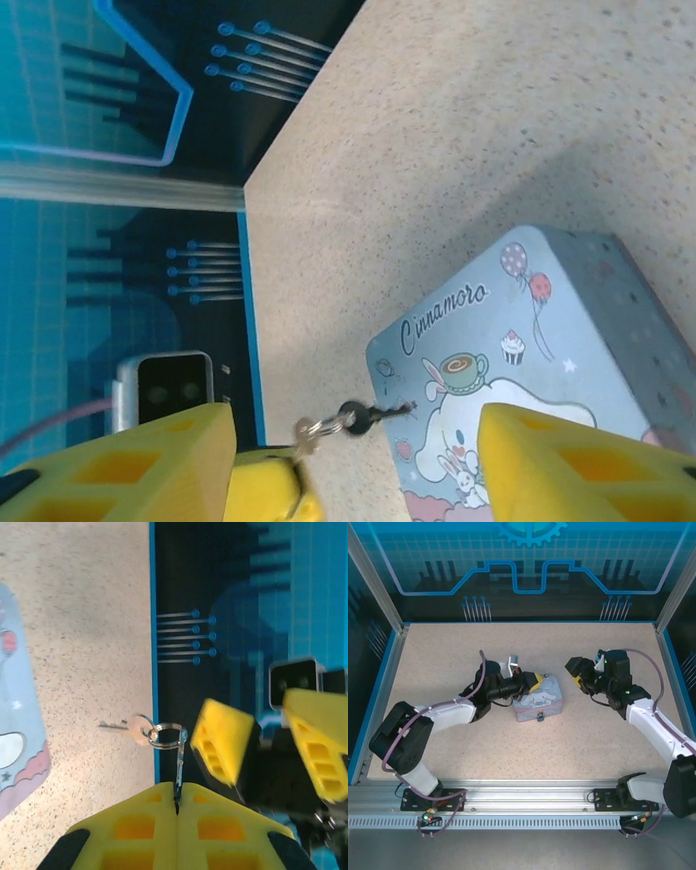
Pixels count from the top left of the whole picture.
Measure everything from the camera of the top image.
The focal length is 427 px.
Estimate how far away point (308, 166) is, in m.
0.594
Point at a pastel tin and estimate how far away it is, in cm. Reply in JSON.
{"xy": [544, 359], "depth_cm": 19.6}
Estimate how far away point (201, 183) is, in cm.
85.0
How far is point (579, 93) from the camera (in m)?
0.260
